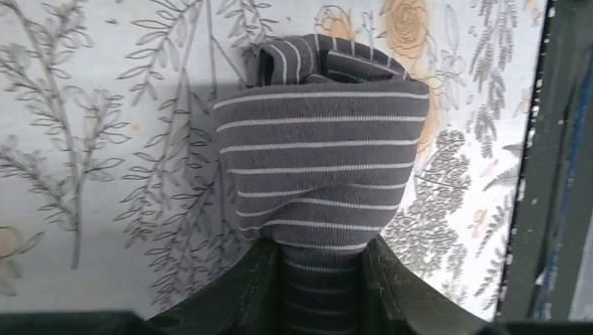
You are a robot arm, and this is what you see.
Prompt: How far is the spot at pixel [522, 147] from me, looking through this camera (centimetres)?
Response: Roughly 25.8 cm.

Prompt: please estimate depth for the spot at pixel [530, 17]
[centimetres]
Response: Roughly 23.5 cm.

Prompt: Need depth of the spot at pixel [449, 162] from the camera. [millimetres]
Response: Roughly 221 mm.

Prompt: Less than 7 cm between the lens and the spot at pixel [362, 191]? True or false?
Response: False.

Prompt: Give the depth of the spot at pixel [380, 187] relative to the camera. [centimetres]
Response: Roughly 12.0 cm.

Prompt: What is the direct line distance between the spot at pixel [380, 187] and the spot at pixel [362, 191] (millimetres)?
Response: Roughly 5 mm.

